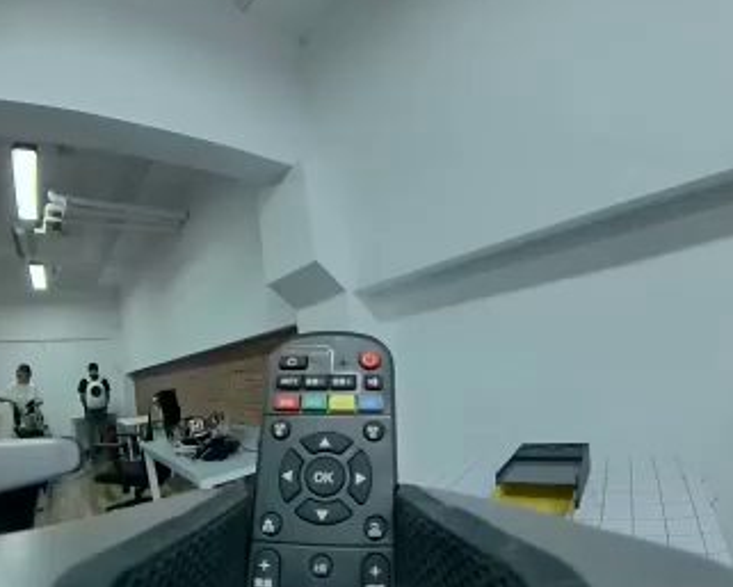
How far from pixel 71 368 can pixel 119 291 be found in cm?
158.7

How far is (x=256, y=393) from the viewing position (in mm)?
2399

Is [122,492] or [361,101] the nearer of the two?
[361,101]

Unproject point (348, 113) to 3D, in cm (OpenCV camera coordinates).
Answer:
(-7.4, -88.2, 159.3)

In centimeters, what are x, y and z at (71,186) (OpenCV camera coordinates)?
(-293.8, -115.2, 270.4)

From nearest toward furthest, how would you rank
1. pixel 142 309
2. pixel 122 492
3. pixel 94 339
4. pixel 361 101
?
1. pixel 361 101
2. pixel 122 492
3. pixel 142 309
4. pixel 94 339

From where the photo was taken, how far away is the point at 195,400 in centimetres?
315.7

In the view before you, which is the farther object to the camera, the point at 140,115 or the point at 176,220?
the point at 176,220

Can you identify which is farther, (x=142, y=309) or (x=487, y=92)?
(x=142, y=309)

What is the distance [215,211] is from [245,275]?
76.1 cm

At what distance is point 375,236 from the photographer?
1.47 meters

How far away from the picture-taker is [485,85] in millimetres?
1149

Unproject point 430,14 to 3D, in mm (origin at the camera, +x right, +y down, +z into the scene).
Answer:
(302, -1198, 1283)

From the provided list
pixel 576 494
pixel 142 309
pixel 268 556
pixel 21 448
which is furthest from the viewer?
pixel 142 309

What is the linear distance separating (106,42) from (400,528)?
1830mm

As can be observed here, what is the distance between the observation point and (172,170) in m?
2.76

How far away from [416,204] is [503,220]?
0.35 meters

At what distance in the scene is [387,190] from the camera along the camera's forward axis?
56.54 inches

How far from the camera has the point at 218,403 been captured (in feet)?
9.23

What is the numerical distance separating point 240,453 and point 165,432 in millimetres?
907

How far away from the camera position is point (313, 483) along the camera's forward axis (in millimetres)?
99

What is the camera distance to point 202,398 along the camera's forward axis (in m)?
3.05

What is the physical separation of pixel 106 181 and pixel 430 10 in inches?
127.38
